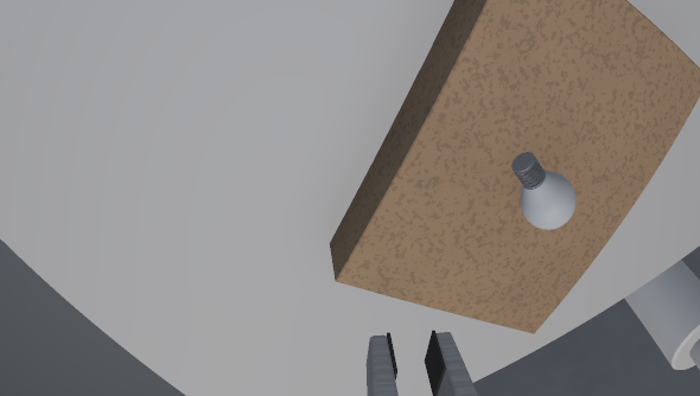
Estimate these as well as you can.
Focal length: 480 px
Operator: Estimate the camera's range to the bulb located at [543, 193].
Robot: About 23.4 centimetres
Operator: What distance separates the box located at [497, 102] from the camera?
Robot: About 23.2 centimetres
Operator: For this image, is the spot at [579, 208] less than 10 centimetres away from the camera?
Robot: No
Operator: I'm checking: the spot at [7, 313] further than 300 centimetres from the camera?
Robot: No
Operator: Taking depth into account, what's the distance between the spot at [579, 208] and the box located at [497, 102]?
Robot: About 9.6 centimetres
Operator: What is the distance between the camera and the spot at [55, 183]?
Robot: About 26.2 centimetres
